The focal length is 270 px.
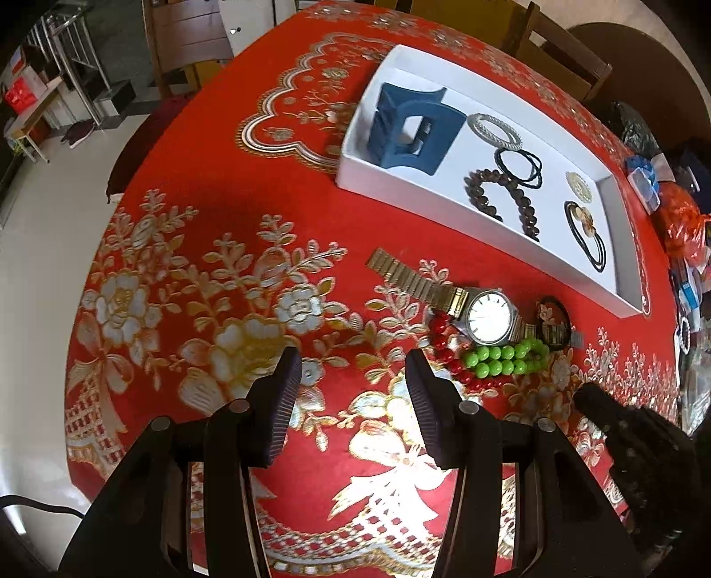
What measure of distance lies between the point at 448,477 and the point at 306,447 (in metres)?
0.091

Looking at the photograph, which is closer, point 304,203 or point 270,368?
point 270,368

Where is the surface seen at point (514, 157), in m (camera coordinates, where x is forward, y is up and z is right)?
(0.215, 0.133, 0.162)

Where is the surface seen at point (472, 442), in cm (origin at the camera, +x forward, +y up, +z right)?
(6.1, -4.1, 3.3)

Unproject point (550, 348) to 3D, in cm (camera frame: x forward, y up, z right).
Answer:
(16.8, -4.5, 15.4)

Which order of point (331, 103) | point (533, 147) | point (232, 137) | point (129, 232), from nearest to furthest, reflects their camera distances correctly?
point (129, 232)
point (232, 137)
point (331, 103)
point (533, 147)

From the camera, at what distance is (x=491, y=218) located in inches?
5.93

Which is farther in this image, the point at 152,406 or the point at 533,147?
the point at 533,147

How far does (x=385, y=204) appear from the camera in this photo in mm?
177

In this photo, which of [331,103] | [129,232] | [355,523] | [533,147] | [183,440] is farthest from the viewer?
[533,147]

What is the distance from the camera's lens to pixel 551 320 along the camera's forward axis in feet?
0.577

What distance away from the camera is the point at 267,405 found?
80 millimetres

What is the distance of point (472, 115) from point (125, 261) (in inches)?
13.20

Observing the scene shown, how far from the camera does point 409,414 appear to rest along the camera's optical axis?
14.4cm

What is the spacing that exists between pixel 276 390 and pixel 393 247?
11.5cm

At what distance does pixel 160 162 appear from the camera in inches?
6.41

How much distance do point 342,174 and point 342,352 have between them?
107 millimetres

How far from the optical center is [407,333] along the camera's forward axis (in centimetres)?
15.7

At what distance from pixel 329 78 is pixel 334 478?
0.329 m

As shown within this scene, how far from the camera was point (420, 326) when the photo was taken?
0.521 feet

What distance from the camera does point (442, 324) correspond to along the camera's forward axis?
155mm

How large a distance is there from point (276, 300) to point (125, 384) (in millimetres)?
117

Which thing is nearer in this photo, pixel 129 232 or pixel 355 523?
pixel 355 523
